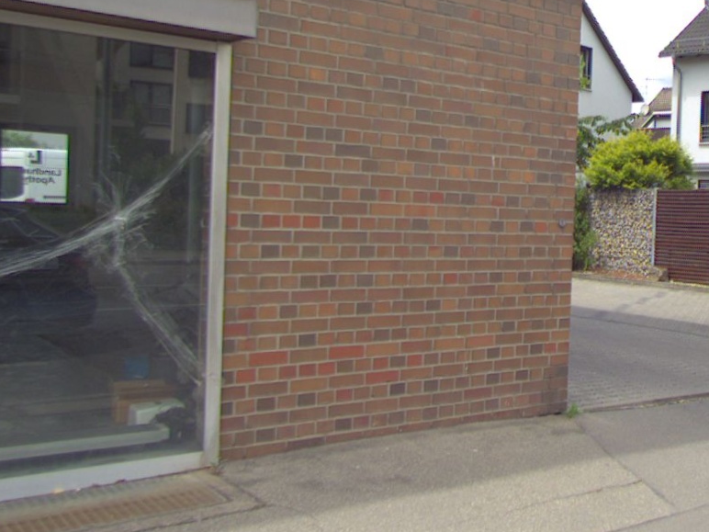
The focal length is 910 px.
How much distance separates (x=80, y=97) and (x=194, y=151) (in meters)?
11.0

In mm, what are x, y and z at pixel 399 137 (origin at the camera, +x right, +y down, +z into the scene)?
(284, -767, 5645)

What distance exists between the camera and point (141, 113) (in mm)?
4846

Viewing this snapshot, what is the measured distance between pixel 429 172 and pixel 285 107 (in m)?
1.02

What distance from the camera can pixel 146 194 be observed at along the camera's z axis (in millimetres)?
4902

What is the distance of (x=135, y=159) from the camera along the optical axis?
15.9 feet

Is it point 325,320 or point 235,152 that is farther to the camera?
point 325,320

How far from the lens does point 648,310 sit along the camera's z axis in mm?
12920

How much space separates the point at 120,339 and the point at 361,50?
203 inches

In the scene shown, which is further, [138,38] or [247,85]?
[247,85]

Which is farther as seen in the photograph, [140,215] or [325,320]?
[325,320]

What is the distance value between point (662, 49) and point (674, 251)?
1398 centimetres

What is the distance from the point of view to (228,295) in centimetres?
517

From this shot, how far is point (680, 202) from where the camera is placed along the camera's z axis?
683 inches

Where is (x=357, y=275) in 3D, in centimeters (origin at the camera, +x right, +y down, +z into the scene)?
(3, 5, 555)

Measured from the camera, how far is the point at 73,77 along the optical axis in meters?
15.2

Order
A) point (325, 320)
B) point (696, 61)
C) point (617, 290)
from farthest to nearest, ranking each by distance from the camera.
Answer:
point (696, 61) > point (617, 290) > point (325, 320)

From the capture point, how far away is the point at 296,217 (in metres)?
5.32

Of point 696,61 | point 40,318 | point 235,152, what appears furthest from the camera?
point 696,61

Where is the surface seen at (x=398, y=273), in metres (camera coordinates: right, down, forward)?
(0.28, 0.04, 5.70)

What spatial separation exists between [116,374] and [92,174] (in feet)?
27.0

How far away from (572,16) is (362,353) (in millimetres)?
2723

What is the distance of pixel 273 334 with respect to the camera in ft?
17.4
